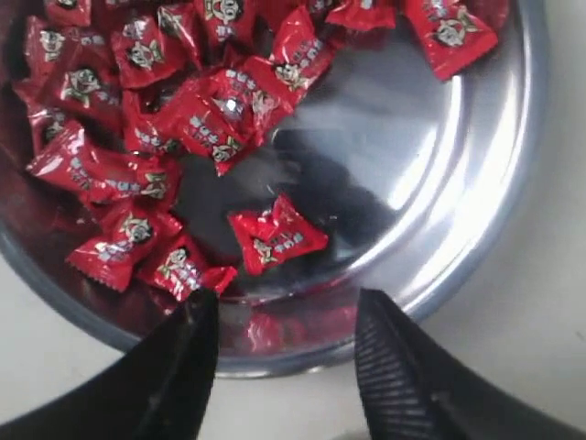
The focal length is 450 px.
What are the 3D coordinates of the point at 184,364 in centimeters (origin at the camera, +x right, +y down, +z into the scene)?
(-2.0, 3.1, 8.5)

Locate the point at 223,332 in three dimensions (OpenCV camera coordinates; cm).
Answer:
(-2.9, 5.6, 19.3)

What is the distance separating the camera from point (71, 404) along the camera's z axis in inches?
2.60

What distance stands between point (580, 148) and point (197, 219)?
173 millimetres

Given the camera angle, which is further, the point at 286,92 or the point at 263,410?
the point at 263,410

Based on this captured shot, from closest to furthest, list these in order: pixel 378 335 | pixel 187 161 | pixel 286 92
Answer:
pixel 378 335
pixel 286 92
pixel 187 161

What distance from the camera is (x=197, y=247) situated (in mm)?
208

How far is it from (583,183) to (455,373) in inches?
6.28

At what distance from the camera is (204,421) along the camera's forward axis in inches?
8.83

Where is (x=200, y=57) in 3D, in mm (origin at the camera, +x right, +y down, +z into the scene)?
(-38, -59, 187)

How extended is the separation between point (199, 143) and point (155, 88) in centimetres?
3.6

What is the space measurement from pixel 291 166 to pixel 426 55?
75 millimetres

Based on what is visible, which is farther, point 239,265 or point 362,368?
point 239,265

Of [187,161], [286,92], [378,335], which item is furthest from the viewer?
[187,161]

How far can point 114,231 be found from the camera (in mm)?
199

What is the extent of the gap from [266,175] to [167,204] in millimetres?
47

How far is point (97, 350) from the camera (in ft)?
0.737

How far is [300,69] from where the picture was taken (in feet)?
0.595

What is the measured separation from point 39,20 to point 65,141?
5.2 centimetres

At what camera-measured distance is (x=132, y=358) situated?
0.265 feet

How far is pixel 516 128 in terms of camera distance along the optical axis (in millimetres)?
169

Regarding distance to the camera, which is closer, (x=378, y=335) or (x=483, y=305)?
(x=378, y=335)

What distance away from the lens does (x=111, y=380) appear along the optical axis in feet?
0.241
